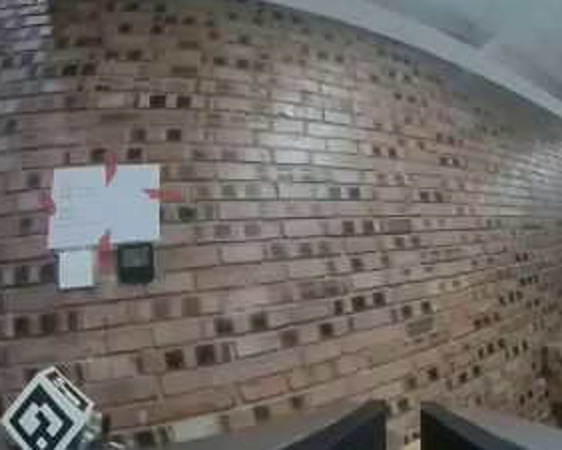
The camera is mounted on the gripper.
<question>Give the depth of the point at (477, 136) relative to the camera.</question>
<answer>1.31 meters</answer>
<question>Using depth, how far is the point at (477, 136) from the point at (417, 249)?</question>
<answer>0.82 meters</answer>
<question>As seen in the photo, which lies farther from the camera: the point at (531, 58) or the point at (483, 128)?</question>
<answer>the point at (531, 58)</answer>
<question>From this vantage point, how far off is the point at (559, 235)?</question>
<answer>1.30 meters</answer>
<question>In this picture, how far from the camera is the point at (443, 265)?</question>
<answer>1.02 meters</answer>
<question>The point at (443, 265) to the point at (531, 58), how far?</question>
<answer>2.26 meters</answer>
